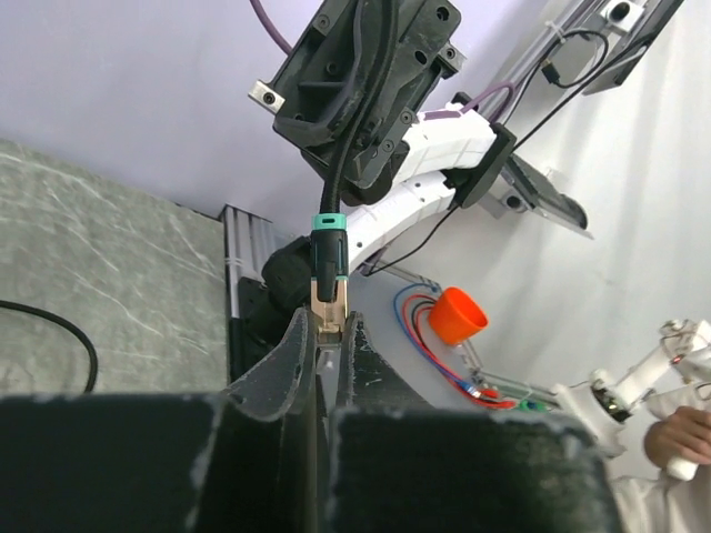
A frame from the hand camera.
Which is farther from the spot the photo was taken from, point (259, 277) or point (662, 159)? point (662, 159)
What is the distance between point (633, 192) and point (528, 416), measured point to point in cm? Just the number. 133.1
Which of these two is further from the camera: point (431, 252), point (369, 87)? point (431, 252)
camera to point (633, 192) distance pls
In cm, please. Just the number. 113.1
